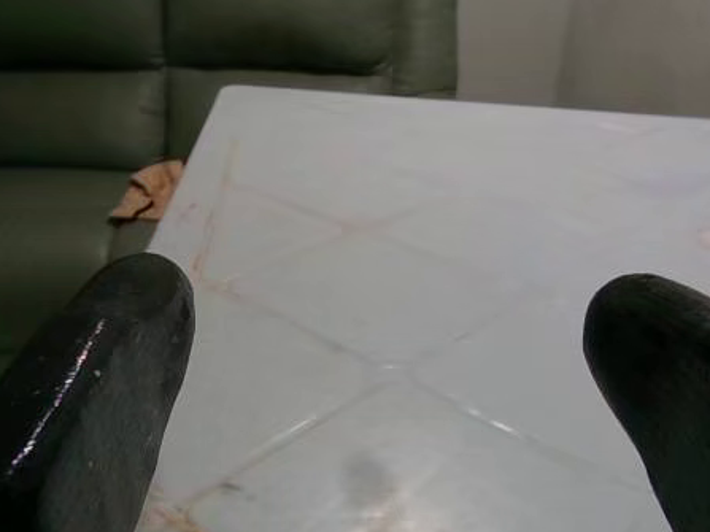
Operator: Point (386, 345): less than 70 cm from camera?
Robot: Yes
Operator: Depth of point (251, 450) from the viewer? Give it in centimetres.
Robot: That's 24.7 cm.
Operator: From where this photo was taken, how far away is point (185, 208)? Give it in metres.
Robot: Roughly 0.445 m.
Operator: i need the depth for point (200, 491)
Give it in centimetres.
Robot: Roughly 22.7 cm.
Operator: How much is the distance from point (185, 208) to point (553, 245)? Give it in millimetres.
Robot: About 253 mm.
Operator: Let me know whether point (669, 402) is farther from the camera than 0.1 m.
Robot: No
